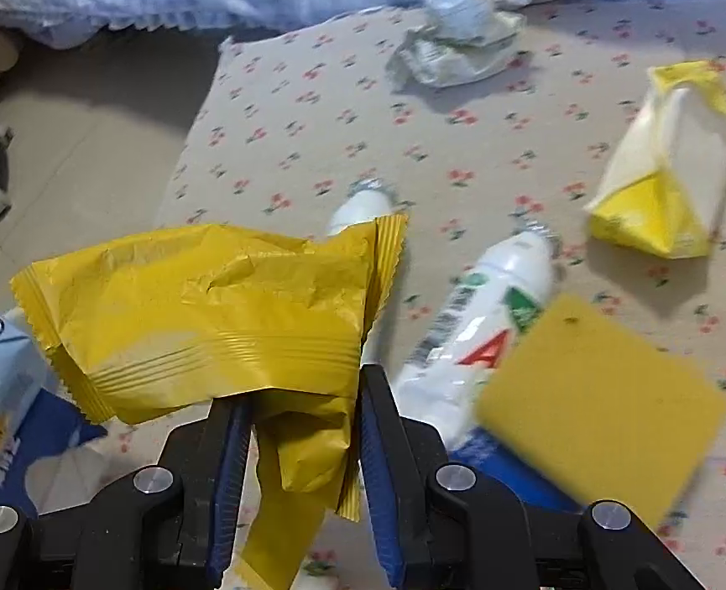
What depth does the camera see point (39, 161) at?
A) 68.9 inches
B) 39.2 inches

B

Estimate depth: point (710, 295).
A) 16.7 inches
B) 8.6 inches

B

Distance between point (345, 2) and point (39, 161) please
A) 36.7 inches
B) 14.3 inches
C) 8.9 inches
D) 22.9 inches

A

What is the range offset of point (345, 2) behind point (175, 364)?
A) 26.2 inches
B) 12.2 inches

B

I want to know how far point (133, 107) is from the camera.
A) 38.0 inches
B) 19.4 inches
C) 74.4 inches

A

